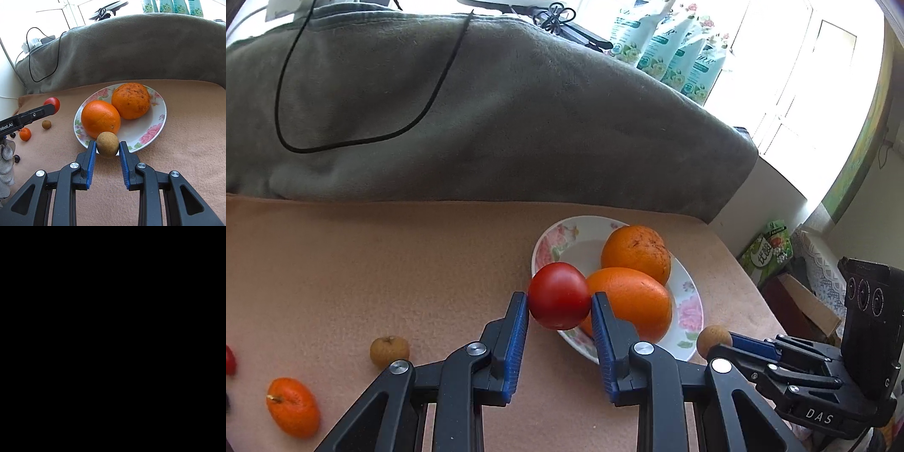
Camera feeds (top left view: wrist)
To fit around the longan at (x=107, y=147), the fingers should spread 0.9 inches.
Of the plate at (x=151, y=135) and the longan at (x=107, y=147), the camera is farther from the plate.
